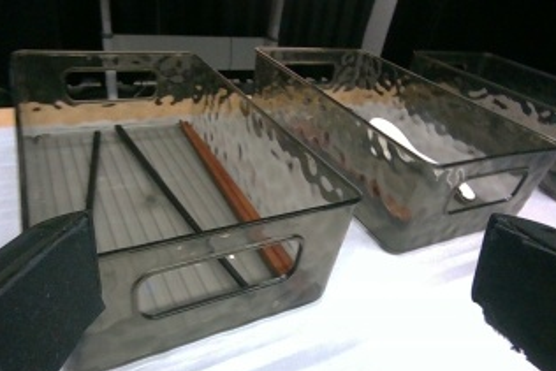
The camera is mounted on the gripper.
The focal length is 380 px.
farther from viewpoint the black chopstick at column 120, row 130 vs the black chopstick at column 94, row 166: black chopstick at column 120, row 130
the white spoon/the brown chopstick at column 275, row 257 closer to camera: brown chopstick
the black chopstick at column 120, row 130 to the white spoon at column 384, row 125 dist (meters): 0.280
